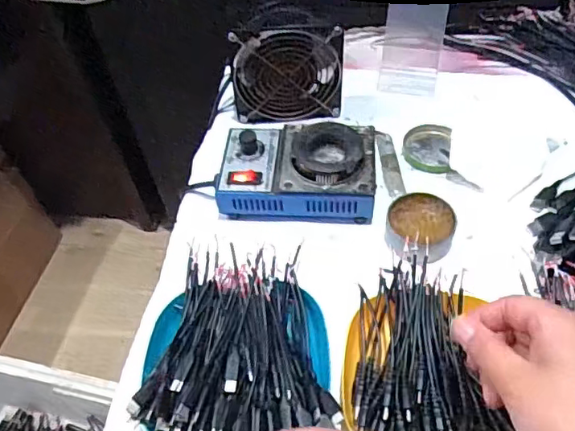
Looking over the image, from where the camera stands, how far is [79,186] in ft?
3.821

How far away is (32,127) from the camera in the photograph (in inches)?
40.68

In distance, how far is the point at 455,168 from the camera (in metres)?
0.546

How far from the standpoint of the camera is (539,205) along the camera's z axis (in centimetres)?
51.8

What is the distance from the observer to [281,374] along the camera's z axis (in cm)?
39.9

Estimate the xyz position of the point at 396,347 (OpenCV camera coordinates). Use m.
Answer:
(0.083, 0.101, 0.410)

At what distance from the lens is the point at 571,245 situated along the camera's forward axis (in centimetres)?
46.0

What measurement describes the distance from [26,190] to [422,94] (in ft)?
2.673

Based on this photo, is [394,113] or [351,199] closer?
[351,199]

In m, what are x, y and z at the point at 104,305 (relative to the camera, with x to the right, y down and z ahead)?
(-0.361, 0.178, 1.105)

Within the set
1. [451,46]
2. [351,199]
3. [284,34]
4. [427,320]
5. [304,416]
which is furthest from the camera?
[451,46]

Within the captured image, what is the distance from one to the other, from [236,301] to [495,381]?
0.209 meters

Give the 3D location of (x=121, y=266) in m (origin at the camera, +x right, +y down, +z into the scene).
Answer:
(-0.341, 0.105, 1.145)

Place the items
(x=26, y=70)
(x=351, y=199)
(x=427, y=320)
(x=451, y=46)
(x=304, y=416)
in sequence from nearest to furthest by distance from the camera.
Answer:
(x=304, y=416) → (x=427, y=320) → (x=351, y=199) → (x=451, y=46) → (x=26, y=70)

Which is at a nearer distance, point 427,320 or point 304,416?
point 304,416

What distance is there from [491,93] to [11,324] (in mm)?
966

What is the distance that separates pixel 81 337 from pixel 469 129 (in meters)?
0.831

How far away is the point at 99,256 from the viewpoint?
1.166 metres

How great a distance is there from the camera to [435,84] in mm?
644

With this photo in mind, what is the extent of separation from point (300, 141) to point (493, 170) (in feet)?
0.660

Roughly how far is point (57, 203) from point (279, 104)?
2.400ft

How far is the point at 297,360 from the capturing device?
0.408m

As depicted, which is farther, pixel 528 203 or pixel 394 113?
pixel 394 113
